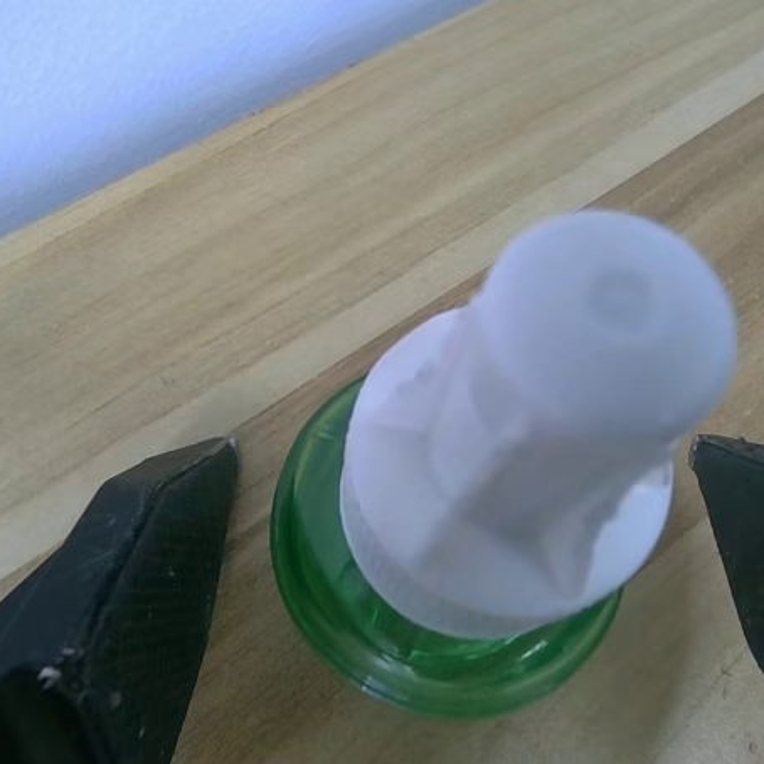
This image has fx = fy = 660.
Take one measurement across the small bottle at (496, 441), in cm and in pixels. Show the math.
Physical size ≈ 3.3 cm
Opposite edges: (398, 343), (632, 576)
Apparent size = sqrt((632 - 398)^2 + (576 - 343)^2) = 330 px
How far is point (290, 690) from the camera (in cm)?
9.4
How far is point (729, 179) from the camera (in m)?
0.160
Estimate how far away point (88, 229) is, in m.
0.140
